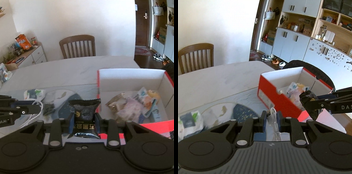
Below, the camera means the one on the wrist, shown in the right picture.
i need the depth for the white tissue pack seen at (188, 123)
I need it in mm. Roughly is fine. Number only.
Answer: 230
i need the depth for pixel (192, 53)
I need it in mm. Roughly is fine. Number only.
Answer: 887
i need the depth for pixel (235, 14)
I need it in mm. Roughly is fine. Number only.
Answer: 944
